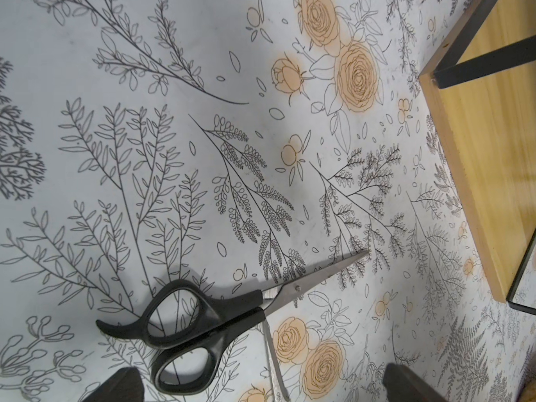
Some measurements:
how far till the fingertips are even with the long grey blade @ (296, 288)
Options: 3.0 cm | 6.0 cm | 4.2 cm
6.0 cm
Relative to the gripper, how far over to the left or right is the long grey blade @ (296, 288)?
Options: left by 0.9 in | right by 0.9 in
right by 0.9 in
